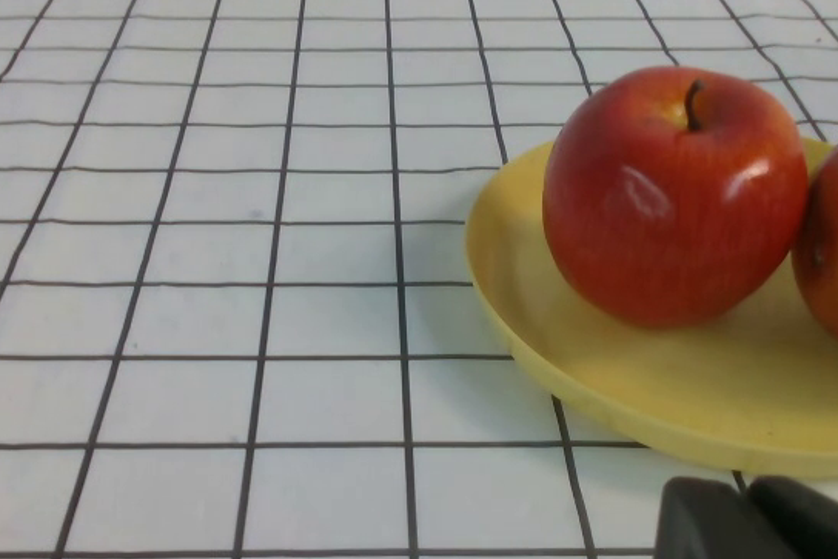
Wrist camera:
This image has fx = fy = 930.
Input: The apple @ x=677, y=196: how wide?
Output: 7.7 cm.
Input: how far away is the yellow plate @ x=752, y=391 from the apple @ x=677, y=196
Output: 7.1 cm.
